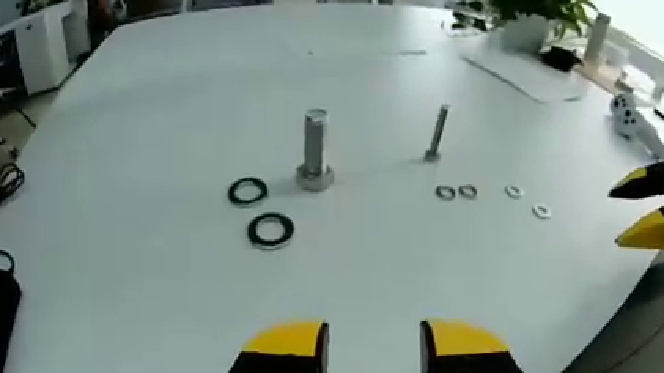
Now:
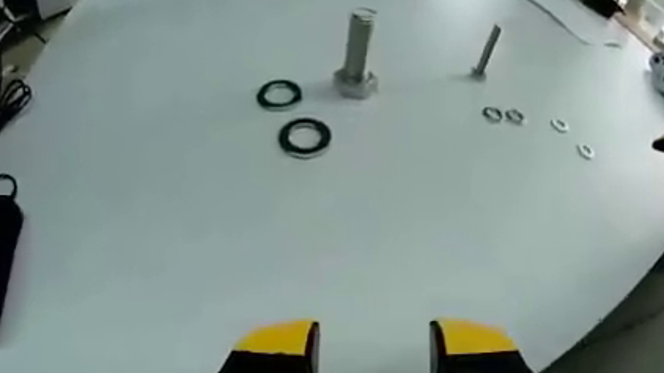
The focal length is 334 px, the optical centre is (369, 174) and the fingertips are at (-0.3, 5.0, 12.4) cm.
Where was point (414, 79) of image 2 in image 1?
[371, 167]
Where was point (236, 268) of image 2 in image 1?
[213, 346]
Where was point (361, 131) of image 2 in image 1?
[322, 221]
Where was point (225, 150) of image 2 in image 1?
[200, 243]
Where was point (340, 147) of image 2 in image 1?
[302, 238]
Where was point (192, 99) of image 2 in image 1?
[169, 195]
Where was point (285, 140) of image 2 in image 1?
[253, 234]
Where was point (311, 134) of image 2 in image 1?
[275, 228]
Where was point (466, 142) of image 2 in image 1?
[420, 222]
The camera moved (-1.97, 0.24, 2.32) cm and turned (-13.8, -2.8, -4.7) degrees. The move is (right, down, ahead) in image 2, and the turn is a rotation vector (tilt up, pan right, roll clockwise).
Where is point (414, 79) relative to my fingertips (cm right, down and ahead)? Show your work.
Match in image 1: (371, 167)
Lens distortion: too large to triangulate
Estimated depth: about 28.7 cm
Right of the camera: about 4.0 cm
Down from the camera: about -8.5 cm
Offset = (right, down, depth) - fingertips = (4.0, -8.5, 28.7) - (-0.3, 5.0, 12.4) = (4.3, -13.5, 16.3) cm
If I closed now, would that point be between the fingertips? no
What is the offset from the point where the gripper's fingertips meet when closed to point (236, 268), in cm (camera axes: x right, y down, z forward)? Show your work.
Match in image 1: (213, 346)
Lens distortion: too large to triangulate
Estimated depth: about 16.3 cm
Right of the camera: about -7.1 cm
Down from the camera: about 5.0 cm
Offset = (right, down, depth) - fingertips = (-7.1, 5.0, 16.3) - (-0.3, 5.0, 12.4) = (-6.8, 0.0, 3.9) cm
If I closed now, would that point be between the fingertips? no
